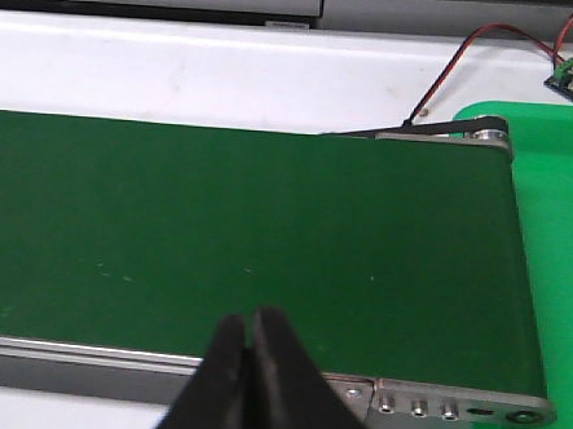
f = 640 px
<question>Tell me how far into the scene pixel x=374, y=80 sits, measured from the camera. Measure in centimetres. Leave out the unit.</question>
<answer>51.0</answer>
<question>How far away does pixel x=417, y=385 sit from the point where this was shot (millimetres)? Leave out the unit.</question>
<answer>297</answer>
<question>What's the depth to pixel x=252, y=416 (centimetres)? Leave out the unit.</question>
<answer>9.2</answer>
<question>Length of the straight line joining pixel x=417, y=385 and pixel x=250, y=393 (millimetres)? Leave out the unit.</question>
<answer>222</answer>
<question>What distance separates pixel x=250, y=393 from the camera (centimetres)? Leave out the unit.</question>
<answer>9.1</answer>
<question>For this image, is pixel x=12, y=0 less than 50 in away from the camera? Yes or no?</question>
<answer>Yes</answer>
